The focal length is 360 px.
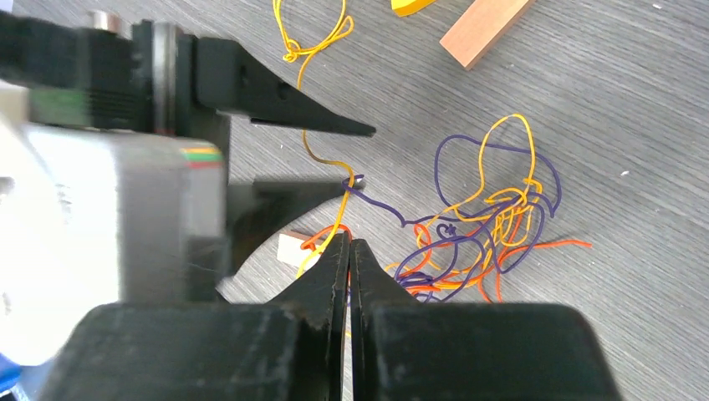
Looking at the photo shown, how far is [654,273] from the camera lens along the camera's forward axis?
0.682 feet

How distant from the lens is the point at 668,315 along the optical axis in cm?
20.7

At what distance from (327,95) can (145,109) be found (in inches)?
7.43

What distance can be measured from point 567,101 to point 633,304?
128 mm

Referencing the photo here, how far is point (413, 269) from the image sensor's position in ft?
0.90

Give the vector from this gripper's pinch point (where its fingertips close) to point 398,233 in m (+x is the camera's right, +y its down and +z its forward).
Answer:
(0.035, 0.007, 0.128)

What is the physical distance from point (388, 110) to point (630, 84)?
0.486 ft

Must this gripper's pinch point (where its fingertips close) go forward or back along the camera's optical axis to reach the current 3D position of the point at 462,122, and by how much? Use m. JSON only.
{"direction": "forward", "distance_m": 0.098}

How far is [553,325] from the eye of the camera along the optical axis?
0.03 metres

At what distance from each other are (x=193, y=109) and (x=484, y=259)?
20.6 cm

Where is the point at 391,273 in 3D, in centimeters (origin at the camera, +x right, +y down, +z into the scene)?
(2.8, 5.6, 28.4)

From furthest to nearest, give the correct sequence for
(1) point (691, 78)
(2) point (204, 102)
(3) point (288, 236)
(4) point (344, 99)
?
(3) point (288, 236) > (4) point (344, 99) > (1) point (691, 78) > (2) point (204, 102)

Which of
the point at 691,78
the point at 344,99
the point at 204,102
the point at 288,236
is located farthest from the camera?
the point at 288,236

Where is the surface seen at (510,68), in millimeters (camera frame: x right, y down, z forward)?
(99, -85, 230)

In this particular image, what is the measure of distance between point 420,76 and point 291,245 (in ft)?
0.56

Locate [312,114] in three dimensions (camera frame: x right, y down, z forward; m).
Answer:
(-0.021, -0.041, 0.169)

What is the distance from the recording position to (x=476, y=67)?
0.24 metres

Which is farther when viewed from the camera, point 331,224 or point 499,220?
point 331,224

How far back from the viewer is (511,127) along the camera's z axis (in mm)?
234

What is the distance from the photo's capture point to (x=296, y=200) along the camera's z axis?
0.17 m

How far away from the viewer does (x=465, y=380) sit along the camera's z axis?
0.098 feet

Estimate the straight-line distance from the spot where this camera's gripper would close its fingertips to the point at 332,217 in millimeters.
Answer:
155

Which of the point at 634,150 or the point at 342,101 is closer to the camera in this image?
the point at 634,150

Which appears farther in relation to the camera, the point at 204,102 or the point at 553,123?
the point at 553,123

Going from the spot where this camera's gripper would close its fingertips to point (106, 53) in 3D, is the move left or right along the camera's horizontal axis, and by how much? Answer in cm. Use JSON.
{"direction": "left", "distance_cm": 7.1}

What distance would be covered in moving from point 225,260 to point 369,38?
0.696 feet

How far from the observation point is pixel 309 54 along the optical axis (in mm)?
295
